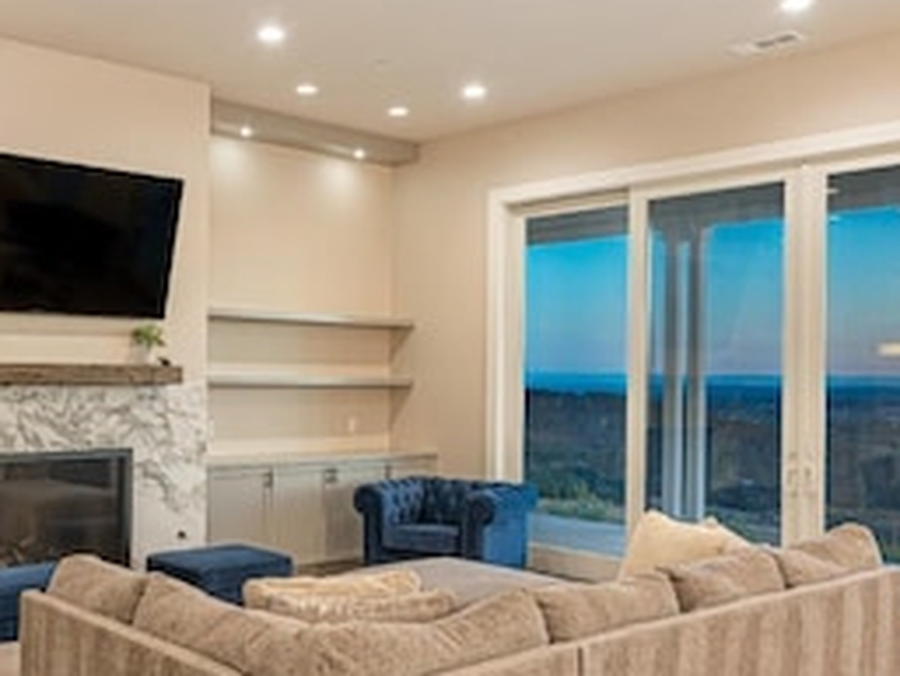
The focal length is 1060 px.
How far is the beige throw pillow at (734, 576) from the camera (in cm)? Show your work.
Opposite edges: (675, 592), (778, 566)
Actual span ≈ 34.0 cm
Span in pixels = √((778 − 675)² + (592 − 566)²) = 106 px
Distance from the camera = focal length × actual span / span in pixels = 1060 × 34.0 / 106 = 340.0 cm
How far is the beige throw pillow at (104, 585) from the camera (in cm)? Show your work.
Opposite edges: (52, 571), (141, 600)
Actual span ≈ 27.6 cm
Span in pixels = √((141 − 52)² + (600 − 571)²) = 94 px
Distance from the camera = focal length × actual span / span in pixels = 1060 × 27.6 / 94 = 311.2 cm
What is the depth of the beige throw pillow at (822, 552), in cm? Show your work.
Opposite edges: (782, 575), (877, 542)
Actual span ≈ 36.0 cm
Span in pixels = √((877 − 782)² + (575 − 542)²) = 101 px
Distance from the camera = focal length × actual span / span in pixels = 1060 × 36.0 / 101 = 377.8 cm
